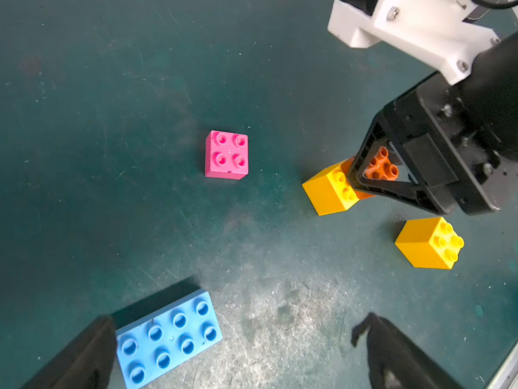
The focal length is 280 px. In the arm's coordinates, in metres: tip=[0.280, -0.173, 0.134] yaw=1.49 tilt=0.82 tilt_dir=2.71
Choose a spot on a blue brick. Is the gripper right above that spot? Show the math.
Blue brick: at (169, 335)
Where the gripper would land: (187, 301)
Gap right in the image ≈ -0.010 m
Gap up in the image ≈ -0.019 m
Image right, in the arm's axes = (cos(yaw), sin(yaw)) = (cos(1.49), sin(1.49)) = (0.081, 0.997)
Image up, in the arm's axes = (-sin(yaw), cos(yaw)) = (-0.997, 0.081)
Move = gap right × image right + gap up × image up = -0.010 × (0.081, 0.997) + (-0.019) × (-0.997, 0.081) = (0.018, -0.012) m
Target = tip + move = (0.280, -0.173) + (0.018, -0.012) = (0.298, -0.185) m
Distance to move = √(0.018² + (-0.012)²) = 0.022 m
Lined up (within 0.02 m)? 0.022 ≥ 0.02, so no
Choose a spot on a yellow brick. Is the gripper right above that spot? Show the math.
Yellow brick: at (428, 242)
Where the gripper would land: (187, 301)
Gap right in the image ≈ 0.207 m
Gap up in the image ≈ 0.039 m
Image right, in the arm's axes = (cos(yaw), sin(yaw)) = (cos(1.49), sin(1.49)) = (0.081, 0.997)
Image up, in the arm's axes = (-sin(yaw), cos(yaw)) = (-0.997, 0.081)
Move = gap right × image right + gap up × image up = 0.207 × (0.081, 0.997) + 0.039 × (-0.997, 0.081) = (-0.022, 0.210) m
Target = tip + move = (0.280, -0.173) + (-0.022, 0.210) = (0.258, 0.037) m
Distance to move = √((-0.022)² + 0.210²) = 0.211 m
Lined up (within 0.02 m)? 0.211 ≥ 0.02, so no
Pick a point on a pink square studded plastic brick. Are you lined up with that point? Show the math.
Pink square studded plastic brick: at (226, 161)
Where the gripper would land: (187, 301)
Gap right in the image ≈ 0.024 m
Gap up in the image ≈ 0.092 m
Image right, in the arm's axes = (cos(yaw), sin(yaw)) = (cos(1.49), sin(1.49)) = (0.081, 0.997)
Image up, in the arm's axes = (-sin(yaw), cos(yaw)) = (-0.997, 0.081)
Move = gap right × image right + gap up × image up = 0.024 × (0.081, 0.997) + 0.092 × (-0.997, 0.081) = (-0.090, 0.031) m
Target = tip + move = (0.280, -0.173) + (-0.090, 0.031) = (0.190, -0.142) m
Distance to move = √((-0.090)² + 0.031²) = 0.095 m
Lined up (within 0.02 m)? 0.095 ≥ 0.02, so no
